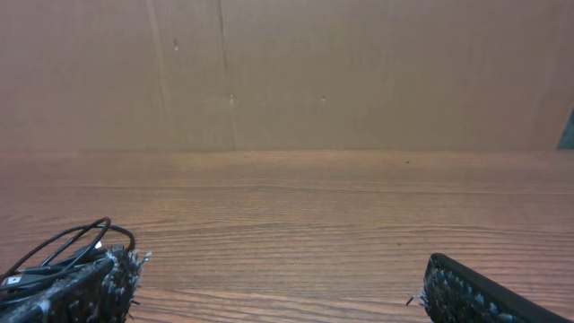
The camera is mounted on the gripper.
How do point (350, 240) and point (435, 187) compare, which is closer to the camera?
point (350, 240)
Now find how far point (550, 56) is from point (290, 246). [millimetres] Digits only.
574
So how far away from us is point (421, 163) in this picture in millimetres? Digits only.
564
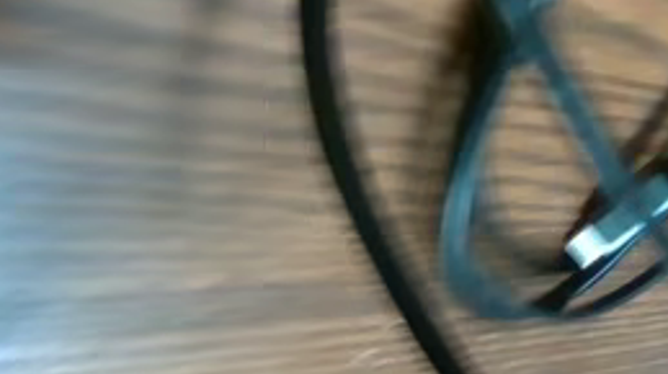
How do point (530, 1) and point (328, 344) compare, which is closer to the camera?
point (530, 1)
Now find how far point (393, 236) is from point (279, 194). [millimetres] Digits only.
29
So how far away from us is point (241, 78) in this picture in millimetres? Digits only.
128
